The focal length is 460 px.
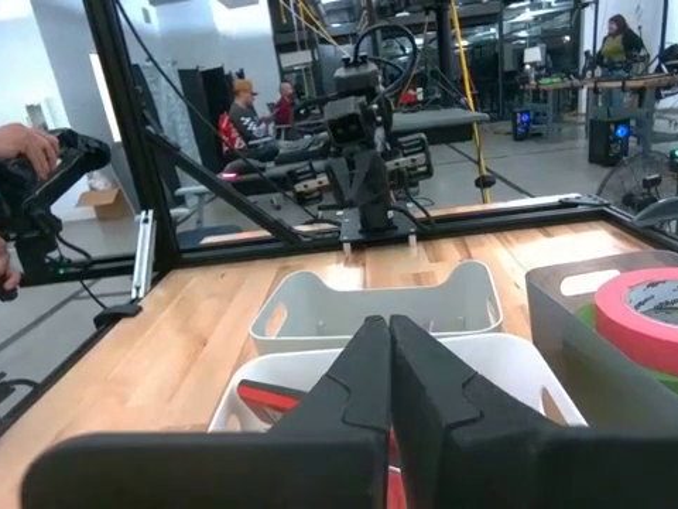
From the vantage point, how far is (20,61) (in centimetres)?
403.9

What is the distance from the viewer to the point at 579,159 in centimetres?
460.6

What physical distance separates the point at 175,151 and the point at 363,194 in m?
0.345

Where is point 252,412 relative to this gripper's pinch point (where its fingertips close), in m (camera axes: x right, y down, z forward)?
(-0.070, 0.086, 0.196)

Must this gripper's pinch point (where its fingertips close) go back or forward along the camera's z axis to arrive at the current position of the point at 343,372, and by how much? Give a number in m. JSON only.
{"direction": "back", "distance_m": 0.034}

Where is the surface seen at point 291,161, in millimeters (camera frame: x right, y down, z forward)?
(-138, -271, 1346)

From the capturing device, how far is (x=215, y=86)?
350.1 centimetres

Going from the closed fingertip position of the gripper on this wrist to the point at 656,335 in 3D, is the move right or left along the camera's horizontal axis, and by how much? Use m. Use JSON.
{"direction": "right", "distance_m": 0.187}

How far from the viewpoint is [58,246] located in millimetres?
819

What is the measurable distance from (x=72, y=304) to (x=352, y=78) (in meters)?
3.188

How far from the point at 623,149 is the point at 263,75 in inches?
136.53

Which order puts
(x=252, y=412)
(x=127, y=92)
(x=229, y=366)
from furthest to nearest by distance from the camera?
(x=127, y=92)
(x=229, y=366)
(x=252, y=412)

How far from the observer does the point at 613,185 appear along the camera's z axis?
2608 mm

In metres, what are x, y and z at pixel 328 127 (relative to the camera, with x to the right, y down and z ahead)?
(-0.013, -0.157, 0.569)

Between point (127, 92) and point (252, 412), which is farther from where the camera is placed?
point (127, 92)

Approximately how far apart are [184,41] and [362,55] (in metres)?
4.135

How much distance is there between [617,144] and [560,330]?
4.785m

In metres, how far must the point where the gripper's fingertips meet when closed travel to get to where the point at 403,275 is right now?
0.532

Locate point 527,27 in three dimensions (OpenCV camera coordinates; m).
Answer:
(1.970, -2.366, 4.723)

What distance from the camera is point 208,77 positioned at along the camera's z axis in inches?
135.23

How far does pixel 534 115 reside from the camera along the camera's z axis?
5.320 metres

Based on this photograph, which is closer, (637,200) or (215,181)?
(215,181)

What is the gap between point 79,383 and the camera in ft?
1.574

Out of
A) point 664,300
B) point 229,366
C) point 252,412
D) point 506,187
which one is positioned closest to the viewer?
point 252,412

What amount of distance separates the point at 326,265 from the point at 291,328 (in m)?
0.280

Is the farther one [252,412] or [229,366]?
[229,366]

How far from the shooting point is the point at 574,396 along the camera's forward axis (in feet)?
1.133
